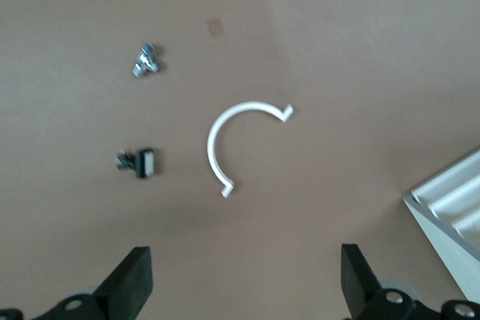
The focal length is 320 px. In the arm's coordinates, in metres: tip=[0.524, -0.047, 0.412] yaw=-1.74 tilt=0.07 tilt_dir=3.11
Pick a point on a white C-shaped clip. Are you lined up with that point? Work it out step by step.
White C-shaped clip: at (245, 106)
Spot straight below the gripper: (259, 128)
Offset right in the image ≈ -0.024 m
Offset up in the image ≈ 0.040 m
Image right, in the arm's axes = (cos(yaw), sin(yaw)) = (cos(-1.74), sin(-1.74)) = (-0.168, -0.986)
Image up, in the arm's axes = (-sin(yaw), cos(yaw)) = (0.986, -0.168)
Move = offset right × image right + offset up × image up = -0.024 × (-0.168, -0.986) + 0.040 × (0.986, -0.168) = (0.043, 0.017) m
Goal = tip + move = (0.524, -0.047) + (0.043, 0.017) = (0.567, -0.030) m
Length of the move = √(0.043² + 0.017²) = 0.046 m
Lined up (within 0.02 m)? 0.046 ≥ 0.02, so no
